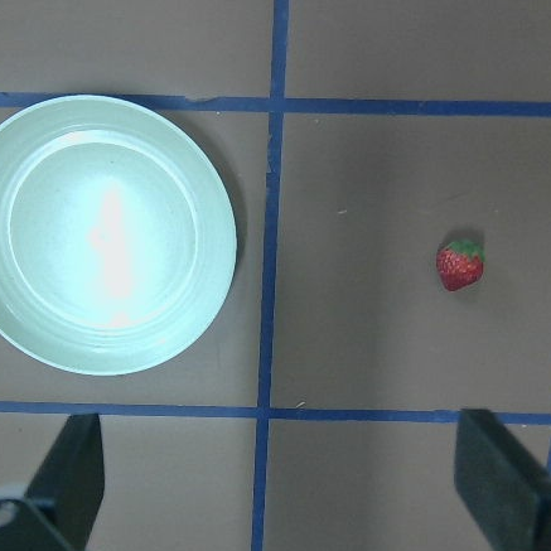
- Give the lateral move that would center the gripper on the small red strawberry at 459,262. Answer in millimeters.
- It's 139 millimeters right.
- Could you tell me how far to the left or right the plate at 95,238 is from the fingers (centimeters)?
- Something like 12.0 centimeters left.
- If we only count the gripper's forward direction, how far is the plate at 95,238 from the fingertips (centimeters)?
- Around 27.6 centimeters forward.
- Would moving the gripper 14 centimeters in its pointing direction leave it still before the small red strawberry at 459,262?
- Yes
